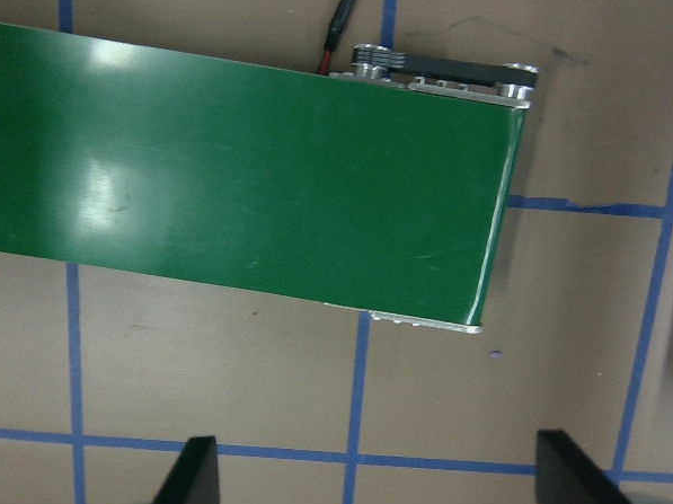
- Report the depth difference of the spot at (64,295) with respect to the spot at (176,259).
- 7.6 cm.
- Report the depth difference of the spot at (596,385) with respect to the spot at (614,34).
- 6.4 cm.
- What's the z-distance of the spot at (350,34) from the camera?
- 39.5 cm.
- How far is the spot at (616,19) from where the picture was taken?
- 39.1 cm.
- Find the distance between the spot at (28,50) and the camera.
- 34.0 cm.
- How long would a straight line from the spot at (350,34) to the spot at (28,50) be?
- 22.2 cm.
